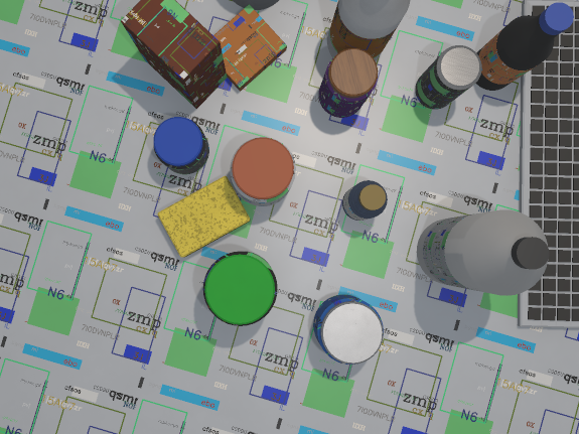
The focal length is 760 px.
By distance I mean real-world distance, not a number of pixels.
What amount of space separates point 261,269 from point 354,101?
0.23m

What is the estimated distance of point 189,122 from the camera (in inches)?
36.28

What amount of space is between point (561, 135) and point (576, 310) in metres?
0.23

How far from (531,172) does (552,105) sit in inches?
3.74

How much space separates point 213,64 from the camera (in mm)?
903

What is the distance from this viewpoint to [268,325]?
1.01 m

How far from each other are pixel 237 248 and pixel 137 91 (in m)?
0.25

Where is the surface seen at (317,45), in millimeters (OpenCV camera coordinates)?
(38, -230, 1027)

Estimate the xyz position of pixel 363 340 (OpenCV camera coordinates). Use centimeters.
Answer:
(8.7, 14.7, 91.1)

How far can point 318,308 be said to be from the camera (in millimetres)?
1000

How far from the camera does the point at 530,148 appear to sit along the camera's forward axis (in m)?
1.02

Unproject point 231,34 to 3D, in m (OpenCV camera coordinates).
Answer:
(-0.077, -0.239, 0.998)

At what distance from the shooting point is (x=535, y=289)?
1.01m

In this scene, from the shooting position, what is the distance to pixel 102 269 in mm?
1004

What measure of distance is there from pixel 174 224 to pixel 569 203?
51.6 centimetres

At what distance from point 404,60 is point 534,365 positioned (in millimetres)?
438

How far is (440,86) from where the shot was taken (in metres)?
0.91

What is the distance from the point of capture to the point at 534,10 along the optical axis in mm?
1023
